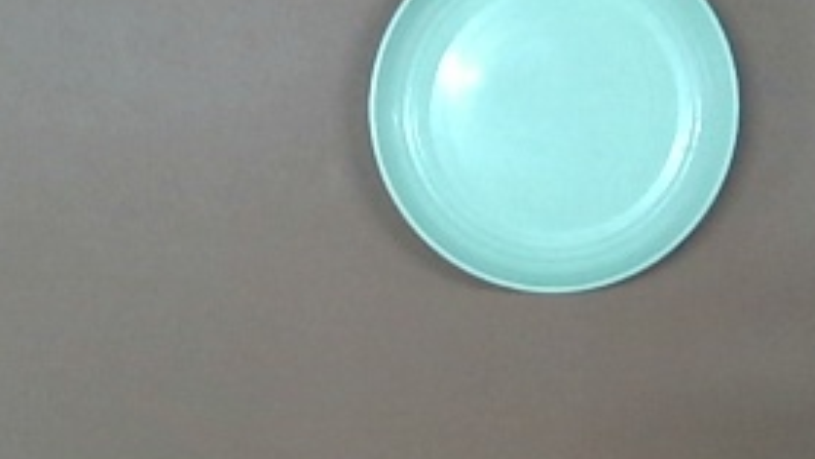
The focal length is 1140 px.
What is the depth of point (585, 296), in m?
0.645
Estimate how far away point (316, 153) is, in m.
0.643
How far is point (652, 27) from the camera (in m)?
0.627
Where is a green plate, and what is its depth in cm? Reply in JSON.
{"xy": [401, 162], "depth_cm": 62.6}
